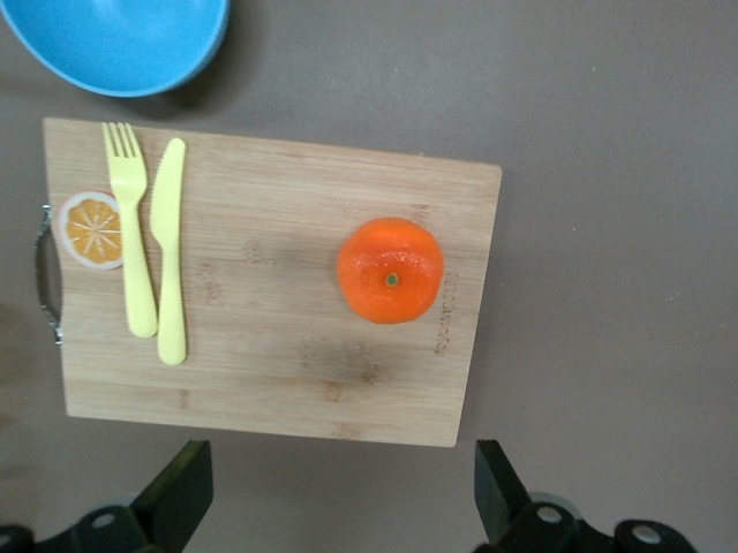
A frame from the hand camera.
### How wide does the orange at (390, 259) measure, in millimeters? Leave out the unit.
70

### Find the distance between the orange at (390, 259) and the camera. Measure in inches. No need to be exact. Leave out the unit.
11

